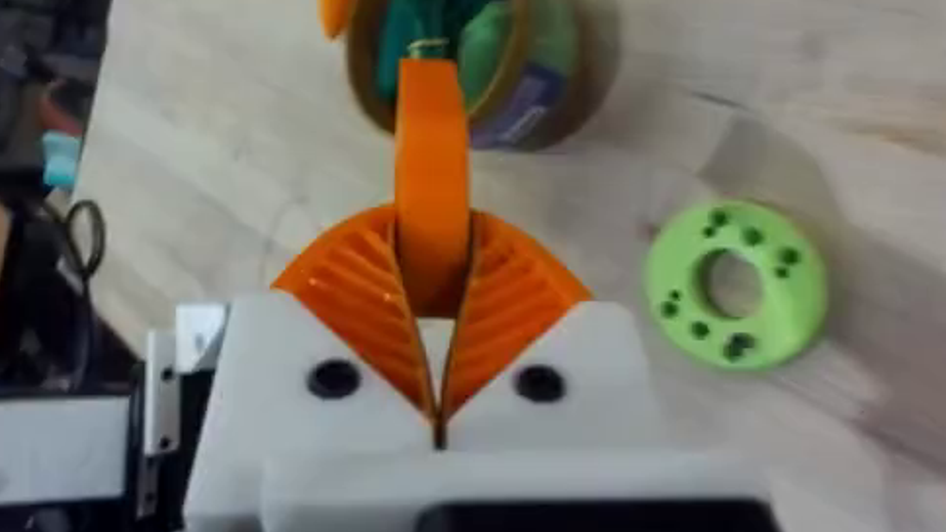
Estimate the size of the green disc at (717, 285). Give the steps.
Real size ≈ 8.8 cm
Edge pixels: (645, 285), (825, 285)
Apparent size = 825 - 645 = 180 px
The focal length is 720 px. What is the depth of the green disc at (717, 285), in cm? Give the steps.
Depth = focal length * real size / apparent size = 720 * 8.8 / 180 = 35.2 cm
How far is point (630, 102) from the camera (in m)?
0.440
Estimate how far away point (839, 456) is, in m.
0.350
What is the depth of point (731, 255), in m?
0.390
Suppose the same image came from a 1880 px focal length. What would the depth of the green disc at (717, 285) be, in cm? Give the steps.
Depth = focal length * real size / apparent size = 1880 * 8.8 / 180 = 91.9 cm
